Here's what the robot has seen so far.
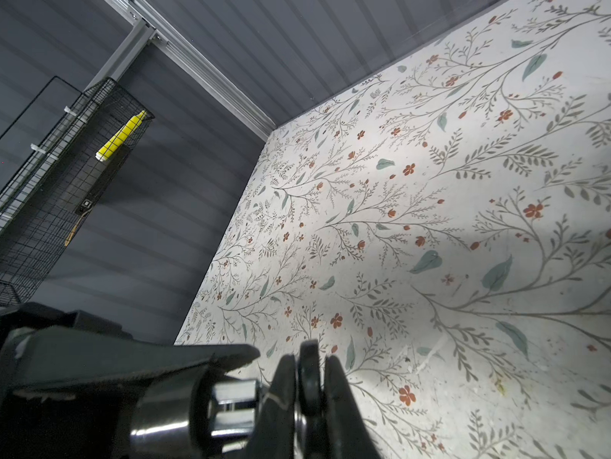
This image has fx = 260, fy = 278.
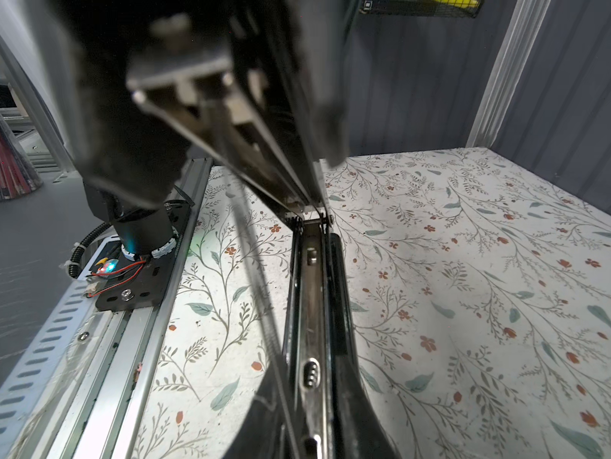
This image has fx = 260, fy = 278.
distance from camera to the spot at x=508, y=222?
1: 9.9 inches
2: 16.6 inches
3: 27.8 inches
2
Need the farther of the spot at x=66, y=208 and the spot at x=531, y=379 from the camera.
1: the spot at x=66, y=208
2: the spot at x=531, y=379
1
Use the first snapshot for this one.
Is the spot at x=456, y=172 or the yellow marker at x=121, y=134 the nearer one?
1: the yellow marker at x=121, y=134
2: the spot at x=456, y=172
2
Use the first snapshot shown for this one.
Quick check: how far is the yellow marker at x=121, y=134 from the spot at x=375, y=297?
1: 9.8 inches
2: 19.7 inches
2
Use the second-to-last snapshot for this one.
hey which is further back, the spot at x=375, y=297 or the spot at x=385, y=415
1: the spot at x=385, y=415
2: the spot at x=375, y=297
2
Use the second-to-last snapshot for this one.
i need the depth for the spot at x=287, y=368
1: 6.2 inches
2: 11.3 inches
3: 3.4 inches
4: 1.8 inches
3
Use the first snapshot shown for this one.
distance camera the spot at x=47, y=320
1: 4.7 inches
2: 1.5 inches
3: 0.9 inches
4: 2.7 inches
1
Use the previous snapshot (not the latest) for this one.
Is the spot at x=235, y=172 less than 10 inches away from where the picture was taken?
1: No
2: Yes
1
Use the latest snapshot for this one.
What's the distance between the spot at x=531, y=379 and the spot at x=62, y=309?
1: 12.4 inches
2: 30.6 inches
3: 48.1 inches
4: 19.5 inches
4
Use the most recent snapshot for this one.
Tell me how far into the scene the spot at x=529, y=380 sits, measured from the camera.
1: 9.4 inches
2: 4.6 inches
1
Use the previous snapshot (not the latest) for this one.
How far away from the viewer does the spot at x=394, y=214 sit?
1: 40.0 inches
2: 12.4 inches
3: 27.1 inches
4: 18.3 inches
2
